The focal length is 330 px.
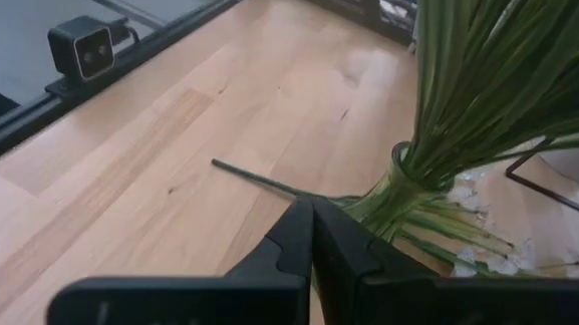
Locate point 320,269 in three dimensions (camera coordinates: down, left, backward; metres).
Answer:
(0.029, -0.008, -0.087)

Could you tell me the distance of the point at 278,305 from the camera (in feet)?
0.11

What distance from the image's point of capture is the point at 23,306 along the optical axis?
0.601ft

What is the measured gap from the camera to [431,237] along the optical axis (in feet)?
1.02

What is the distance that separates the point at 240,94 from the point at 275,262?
323 millimetres

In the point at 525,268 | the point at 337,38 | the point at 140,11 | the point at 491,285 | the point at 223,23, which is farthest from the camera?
the point at 140,11

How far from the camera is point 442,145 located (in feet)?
0.48

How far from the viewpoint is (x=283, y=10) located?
0.54 meters

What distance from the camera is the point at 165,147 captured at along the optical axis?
28.6 cm

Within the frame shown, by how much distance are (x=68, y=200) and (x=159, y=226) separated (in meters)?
0.07

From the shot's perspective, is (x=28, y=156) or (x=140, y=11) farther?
(x=140, y=11)

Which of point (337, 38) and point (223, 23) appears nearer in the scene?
point (223, 23)

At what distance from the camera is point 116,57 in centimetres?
32.9

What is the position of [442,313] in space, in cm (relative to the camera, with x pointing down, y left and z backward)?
(1.7, -1.7, -3.7)

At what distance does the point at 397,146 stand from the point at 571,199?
39.6 centimetres

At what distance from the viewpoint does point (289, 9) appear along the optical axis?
549 millimetres

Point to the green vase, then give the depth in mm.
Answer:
(391, 185), 178 mm

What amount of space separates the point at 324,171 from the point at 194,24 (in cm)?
27.7
